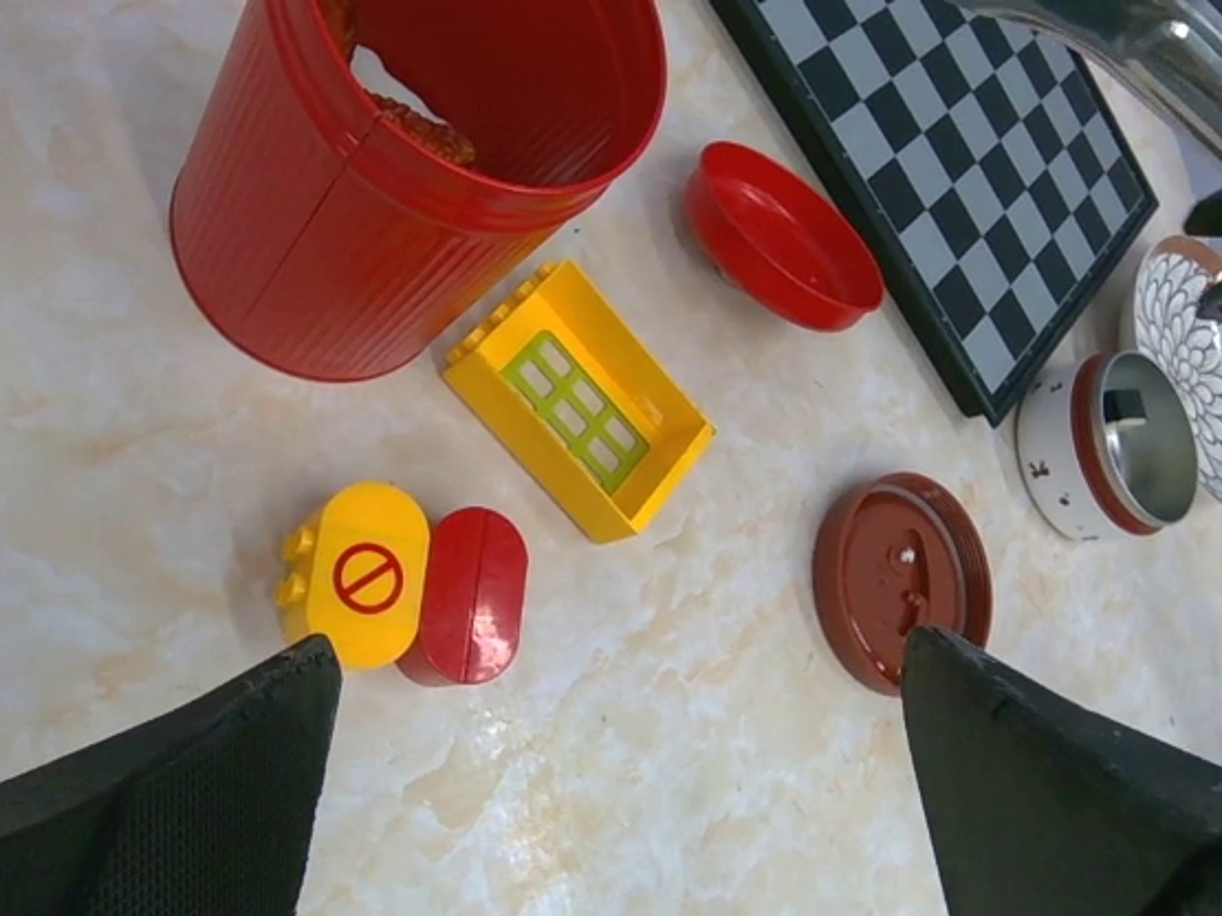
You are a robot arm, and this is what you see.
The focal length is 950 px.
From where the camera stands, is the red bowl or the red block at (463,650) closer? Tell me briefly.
The nearer one is the red block.
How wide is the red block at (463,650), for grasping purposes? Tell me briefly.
Around 3.5 centimetres, I'd say.
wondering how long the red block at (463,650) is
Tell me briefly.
I'd put the red block at (463,650) at 6.3 centimetres.
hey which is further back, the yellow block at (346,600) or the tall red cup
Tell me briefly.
The yellow block sits farther back.
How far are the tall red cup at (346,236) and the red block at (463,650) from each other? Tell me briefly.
Just about 14.3 centimetres.
